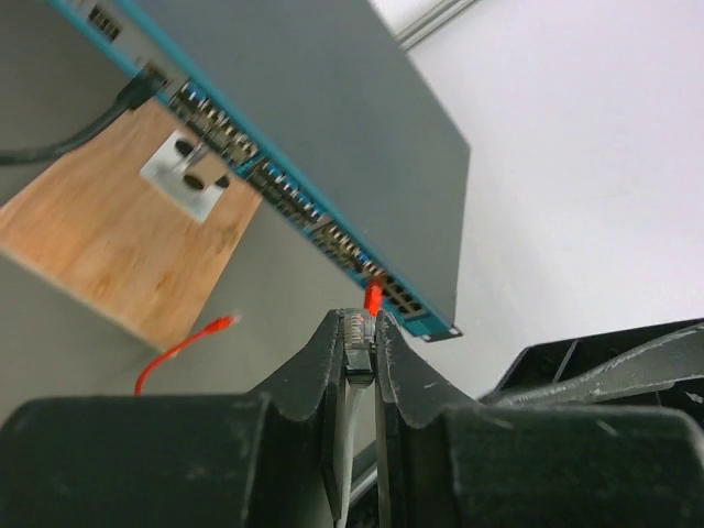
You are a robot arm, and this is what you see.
Operator: Find the depth of pixel (455,238). [m] A rough figure will do. Use a full sentence.
Robot: Pixel (455,238) is at a depth of 0.46 meters.
Operator: Figure out the depth difference between pixel (539,256) and the closer pixel (403,66)
[m] A rough figure will do. Use a full sentence.
Robot: Measured from the camera, pixel (539,256) sits behind pixel (403,66) by 0.30 meters.
Operator: Is it the case that pixel (271,288) lies farther from the camera than pixel (433,74)?
Robot: no
Operator: Is it more than 1 meter from the camera to pixel (631,69)?
Robot: no
Operator: What depth does the camera see pixel (543,293) at? [m] A rough figure will do. Use a full sentence.
Robot: The estimated depth of pixel (543,293) from the camera is 0.78 meters.
Operator: Please give distance of pixel (455,238) from pixel (543,293). [m] A rough figure will do. Use a full sentence.
Robot: Measured in 3D, the distance from pixel (455,238) to pixel (543,293) is 0.41 meters.
Operator: How far would I have to move to get from pixel (433,74) to pixel (631,69) in a straight line? [m] A rough figure will do. Use a full sentence.
Robot: The segment joining pixel (433,74) and pixel (631,69) has a length of 0.34 meters.
